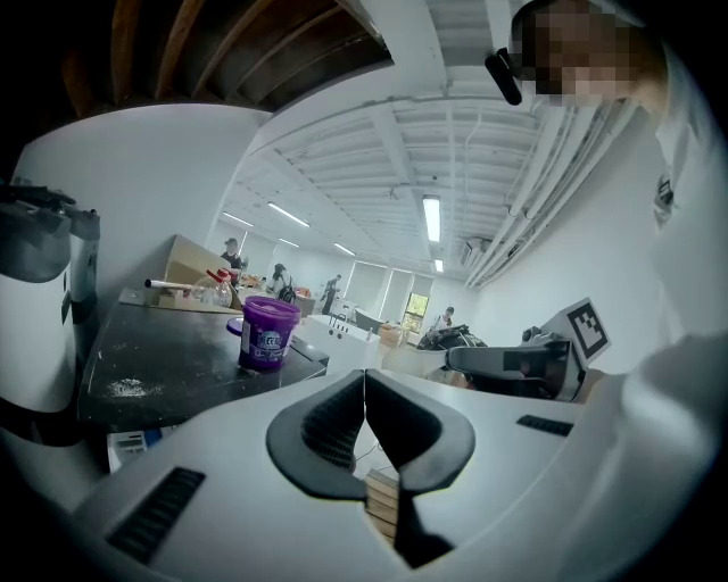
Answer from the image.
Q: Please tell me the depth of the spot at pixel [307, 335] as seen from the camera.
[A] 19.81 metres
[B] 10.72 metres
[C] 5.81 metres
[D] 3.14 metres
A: D
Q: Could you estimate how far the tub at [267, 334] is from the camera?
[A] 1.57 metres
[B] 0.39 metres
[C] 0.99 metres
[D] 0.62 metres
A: B
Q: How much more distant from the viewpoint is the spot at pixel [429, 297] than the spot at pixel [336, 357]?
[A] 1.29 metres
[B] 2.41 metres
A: A
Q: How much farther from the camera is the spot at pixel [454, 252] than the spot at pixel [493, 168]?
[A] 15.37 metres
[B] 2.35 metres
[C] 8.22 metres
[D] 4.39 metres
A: B
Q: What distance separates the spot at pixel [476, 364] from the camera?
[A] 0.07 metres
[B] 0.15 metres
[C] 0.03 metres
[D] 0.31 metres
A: B
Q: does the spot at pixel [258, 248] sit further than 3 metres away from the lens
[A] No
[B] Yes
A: B
